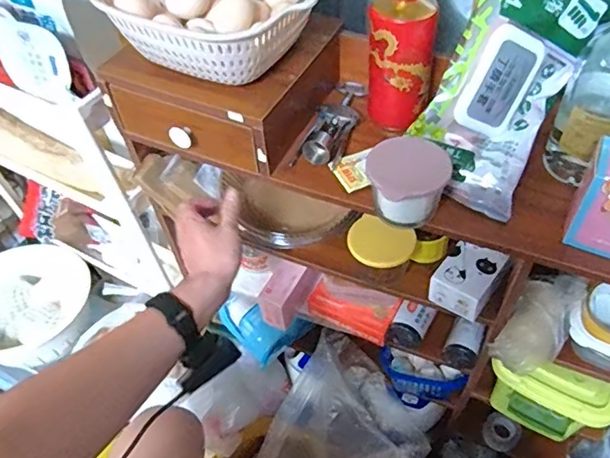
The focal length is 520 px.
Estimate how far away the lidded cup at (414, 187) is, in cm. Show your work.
Opposite edges: (408, 136), (408, 228)
Real span ≈ 10.4 cm
Apparent span = 228 − 136 = 92 px
Depth = focal length × real span / apparent span = 520 × 10.4 / 92 = 58.8 cm
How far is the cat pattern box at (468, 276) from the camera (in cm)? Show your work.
Opposite edges: (483, 247), (448, 311)
Real span ≈ 10.0 cm
Apparent span = √((483 − 448)² + (311 − 247)²) = 73 px
Depth = focal length × real span / apparent span = 520 × 10.0 / 73 = 71.2 cm
